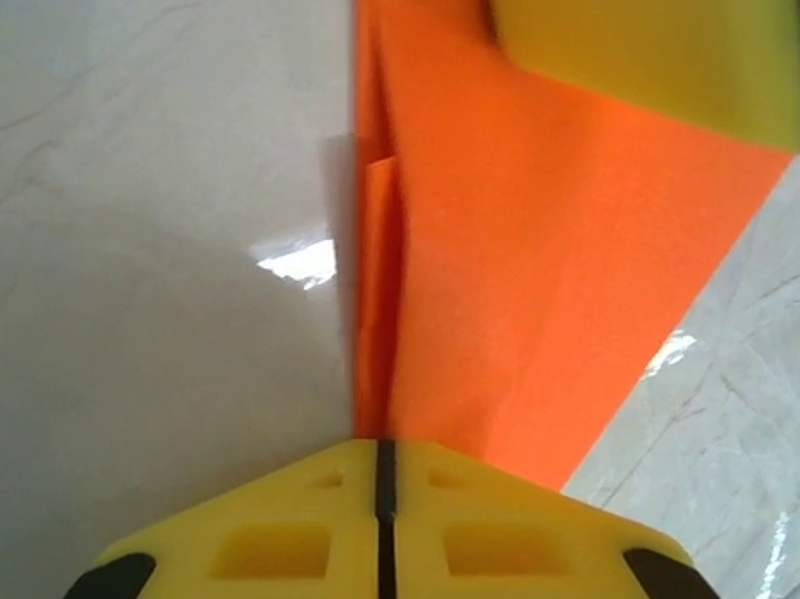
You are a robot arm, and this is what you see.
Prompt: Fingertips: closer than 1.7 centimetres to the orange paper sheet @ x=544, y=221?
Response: nope

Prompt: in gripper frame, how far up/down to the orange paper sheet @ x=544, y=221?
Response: 2.9 centimetres up

